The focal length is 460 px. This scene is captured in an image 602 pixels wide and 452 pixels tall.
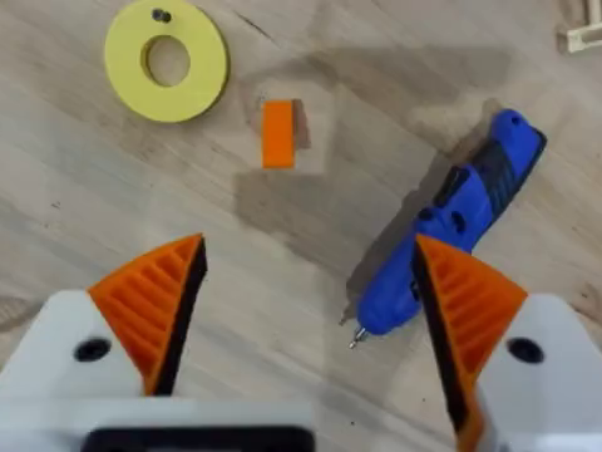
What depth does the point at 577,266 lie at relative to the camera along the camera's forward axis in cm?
40.5

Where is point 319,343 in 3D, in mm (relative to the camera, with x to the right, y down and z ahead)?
(17, 108, 423)

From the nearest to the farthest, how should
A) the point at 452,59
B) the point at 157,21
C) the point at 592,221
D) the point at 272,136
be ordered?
the point at 272,136 → the point at 157,21 → the point at 452,59 → the point at 592,221

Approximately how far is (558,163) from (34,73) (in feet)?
1.385

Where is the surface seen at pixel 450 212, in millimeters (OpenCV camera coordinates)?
(114, -10, 351)

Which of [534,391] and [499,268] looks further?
[499,268]

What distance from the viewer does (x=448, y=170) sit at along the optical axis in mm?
377

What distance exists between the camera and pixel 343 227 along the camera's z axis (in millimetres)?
390

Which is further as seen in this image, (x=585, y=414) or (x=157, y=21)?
(x=157, y=21)

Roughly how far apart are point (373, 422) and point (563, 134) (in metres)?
0.310

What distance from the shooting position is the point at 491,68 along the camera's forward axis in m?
0.355

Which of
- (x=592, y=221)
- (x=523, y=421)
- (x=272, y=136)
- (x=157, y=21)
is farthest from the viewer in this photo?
(x=592, y=221)

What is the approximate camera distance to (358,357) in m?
0.428

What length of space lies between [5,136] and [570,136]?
452 millimetres

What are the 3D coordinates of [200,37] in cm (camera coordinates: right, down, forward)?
(-7.3, -13.7, 32.9)

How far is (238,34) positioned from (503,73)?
206mm

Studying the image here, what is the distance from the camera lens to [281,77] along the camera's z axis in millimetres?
353

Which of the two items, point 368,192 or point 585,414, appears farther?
point 368,192

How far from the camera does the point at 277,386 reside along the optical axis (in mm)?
436

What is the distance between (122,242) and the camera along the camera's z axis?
1.284ft

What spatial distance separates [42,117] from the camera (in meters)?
0.359

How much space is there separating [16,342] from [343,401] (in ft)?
1.007

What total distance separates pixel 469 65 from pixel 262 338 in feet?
0.944
